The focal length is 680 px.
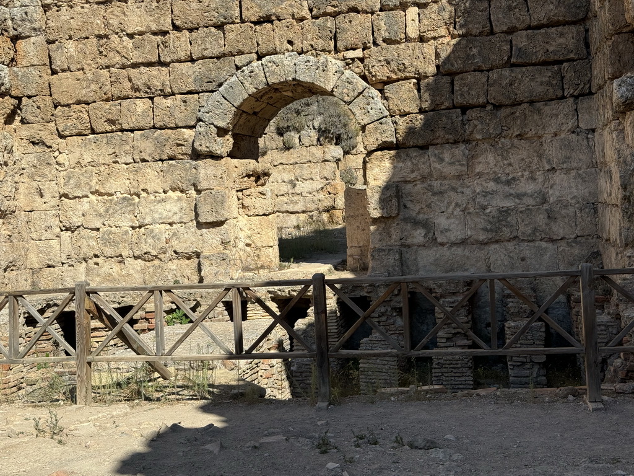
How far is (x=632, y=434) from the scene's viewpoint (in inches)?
174

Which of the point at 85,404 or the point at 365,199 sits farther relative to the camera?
the point at 365,199

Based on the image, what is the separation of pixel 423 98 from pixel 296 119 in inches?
350

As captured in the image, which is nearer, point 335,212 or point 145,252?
point 145,252

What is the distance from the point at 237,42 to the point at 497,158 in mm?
3588

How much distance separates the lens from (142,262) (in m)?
9.11

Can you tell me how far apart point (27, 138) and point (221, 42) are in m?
2.96

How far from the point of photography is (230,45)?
8.70 metres

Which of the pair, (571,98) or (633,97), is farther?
(571,98)

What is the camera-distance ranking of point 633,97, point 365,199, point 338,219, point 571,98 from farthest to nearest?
point 338,219 > point 365,199 > point 571,98 > point 633,97

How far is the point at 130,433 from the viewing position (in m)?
4.94

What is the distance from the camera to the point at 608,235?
7.42 metres

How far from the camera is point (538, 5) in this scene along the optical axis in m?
7.96

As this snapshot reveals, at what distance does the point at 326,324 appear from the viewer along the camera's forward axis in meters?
5.43

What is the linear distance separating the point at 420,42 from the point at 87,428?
5825 millimetres

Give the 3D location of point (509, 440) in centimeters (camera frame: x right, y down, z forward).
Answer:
(125, 131, 439)

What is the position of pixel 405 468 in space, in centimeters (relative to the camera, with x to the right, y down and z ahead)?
(52, 136, 400)

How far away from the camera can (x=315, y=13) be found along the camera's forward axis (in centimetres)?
848

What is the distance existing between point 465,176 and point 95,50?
5.12 metres

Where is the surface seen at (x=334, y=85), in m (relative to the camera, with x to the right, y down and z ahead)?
(0.21, -1.89, 8.45)

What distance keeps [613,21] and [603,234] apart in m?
2.35

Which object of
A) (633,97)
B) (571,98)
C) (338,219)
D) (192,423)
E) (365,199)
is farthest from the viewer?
(338,219)

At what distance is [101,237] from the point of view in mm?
9148
